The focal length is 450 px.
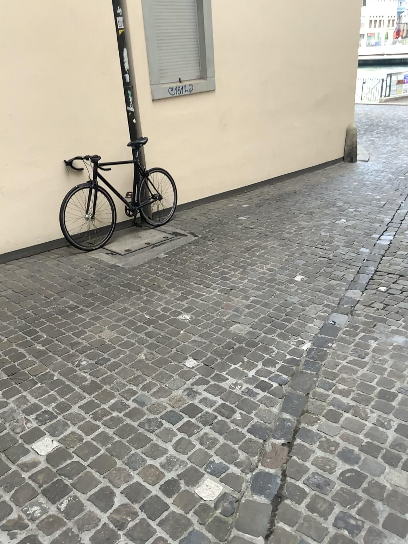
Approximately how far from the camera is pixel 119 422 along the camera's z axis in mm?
2203

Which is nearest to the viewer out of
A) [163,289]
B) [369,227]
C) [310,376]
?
[310,376]

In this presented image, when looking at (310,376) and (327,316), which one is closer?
(310,376)

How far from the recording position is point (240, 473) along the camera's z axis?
6.24ft

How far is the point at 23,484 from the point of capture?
187 cm

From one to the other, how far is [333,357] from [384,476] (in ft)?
2.99

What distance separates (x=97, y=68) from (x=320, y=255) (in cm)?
290

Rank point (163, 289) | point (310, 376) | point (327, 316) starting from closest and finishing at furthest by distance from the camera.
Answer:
1. point (310, 376)
2. point (327, 316)
3. point (163, 289)

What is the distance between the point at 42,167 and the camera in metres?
4.35

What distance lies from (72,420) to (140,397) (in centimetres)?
36

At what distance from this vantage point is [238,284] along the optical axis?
3736 millimetres

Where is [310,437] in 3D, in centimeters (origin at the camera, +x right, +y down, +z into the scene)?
(49, 79, 208)

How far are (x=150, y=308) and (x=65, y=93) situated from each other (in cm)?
239

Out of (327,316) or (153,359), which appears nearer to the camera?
(153,359)

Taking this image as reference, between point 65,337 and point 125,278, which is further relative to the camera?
point 125,278

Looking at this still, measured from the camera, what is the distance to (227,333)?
9.89ft

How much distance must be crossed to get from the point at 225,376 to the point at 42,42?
3.41 metres

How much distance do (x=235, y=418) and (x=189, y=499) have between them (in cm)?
52

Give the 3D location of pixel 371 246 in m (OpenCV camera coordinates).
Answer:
(1.67, -0.19, 4.48)

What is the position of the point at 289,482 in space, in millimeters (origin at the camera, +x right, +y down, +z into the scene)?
(352, 886, 1853)

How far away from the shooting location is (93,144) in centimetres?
473

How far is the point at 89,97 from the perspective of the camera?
457cm

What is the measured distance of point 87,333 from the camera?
9.93ft
